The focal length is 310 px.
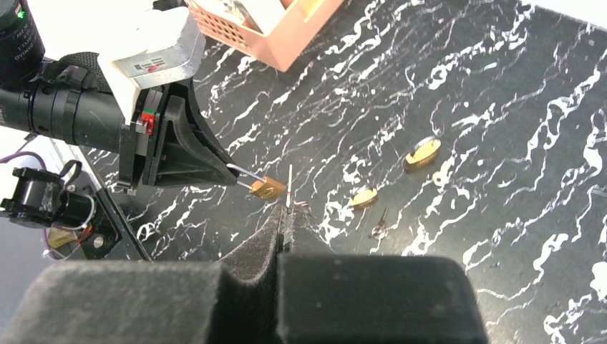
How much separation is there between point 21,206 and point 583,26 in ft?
2.759

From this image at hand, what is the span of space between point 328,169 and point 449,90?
21.3cm

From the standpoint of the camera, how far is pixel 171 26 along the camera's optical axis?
0.556 ft

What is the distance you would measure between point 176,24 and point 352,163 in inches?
12.96

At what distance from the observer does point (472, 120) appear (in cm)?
43.0

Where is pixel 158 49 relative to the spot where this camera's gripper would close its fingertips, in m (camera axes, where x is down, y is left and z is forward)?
(-0.086, 0.071, 0.018)

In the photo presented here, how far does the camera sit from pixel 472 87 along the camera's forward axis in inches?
17.61

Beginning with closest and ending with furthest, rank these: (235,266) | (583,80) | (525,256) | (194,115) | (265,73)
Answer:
1. (235,266)
2. (194,115)
3. (525,256)
4. (583,80)
5. (265,73)

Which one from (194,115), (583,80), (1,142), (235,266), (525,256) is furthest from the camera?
(1,142)

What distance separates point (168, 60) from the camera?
17.4 centimetres

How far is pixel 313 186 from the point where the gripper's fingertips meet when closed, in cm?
31.6

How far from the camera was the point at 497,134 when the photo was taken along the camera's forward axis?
0.414 metres

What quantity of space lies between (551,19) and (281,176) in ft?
1.511

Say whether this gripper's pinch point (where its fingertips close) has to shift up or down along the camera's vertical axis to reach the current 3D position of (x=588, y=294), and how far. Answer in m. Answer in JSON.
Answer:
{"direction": "down", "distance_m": 0.110}

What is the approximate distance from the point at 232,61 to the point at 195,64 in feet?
1.507

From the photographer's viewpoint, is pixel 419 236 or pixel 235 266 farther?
pixel 419 236

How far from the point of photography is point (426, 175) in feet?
1.385

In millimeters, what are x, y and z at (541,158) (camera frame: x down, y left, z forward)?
(-21, -300, 388)

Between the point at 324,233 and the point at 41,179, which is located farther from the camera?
the point at 41,179

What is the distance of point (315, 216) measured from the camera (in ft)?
1.467

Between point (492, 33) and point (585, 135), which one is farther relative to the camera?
point (492, 33)

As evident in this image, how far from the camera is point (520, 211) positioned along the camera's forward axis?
37.4cm

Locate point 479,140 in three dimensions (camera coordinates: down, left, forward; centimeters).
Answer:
(-4.6, -23.8, 41.8)

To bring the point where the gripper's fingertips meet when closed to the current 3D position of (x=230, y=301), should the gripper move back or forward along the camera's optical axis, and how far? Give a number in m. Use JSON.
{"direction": "back", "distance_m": 0.107}

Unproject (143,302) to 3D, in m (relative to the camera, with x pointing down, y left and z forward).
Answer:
(0.013, 0.016, 0.031)

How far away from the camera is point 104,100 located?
220 millimetres

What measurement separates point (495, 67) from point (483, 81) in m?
0.028
